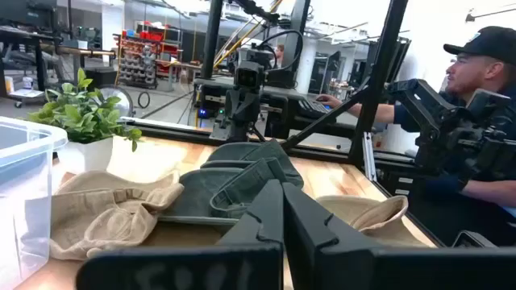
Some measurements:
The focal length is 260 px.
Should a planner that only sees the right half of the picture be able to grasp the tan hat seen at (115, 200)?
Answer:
no
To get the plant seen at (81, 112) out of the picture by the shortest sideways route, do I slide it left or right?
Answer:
left
